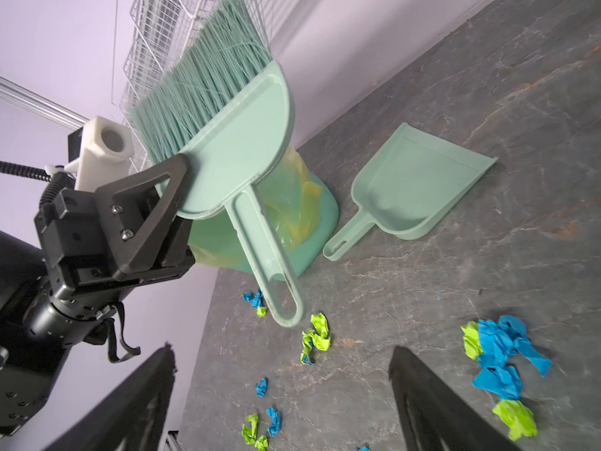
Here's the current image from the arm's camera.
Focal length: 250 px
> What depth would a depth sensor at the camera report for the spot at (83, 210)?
about 168 mm
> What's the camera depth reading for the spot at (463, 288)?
about 262 mm
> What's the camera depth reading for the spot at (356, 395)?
about 314 mm
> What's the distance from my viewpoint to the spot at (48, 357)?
about 201 mm
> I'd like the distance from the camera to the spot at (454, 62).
about 355 mm
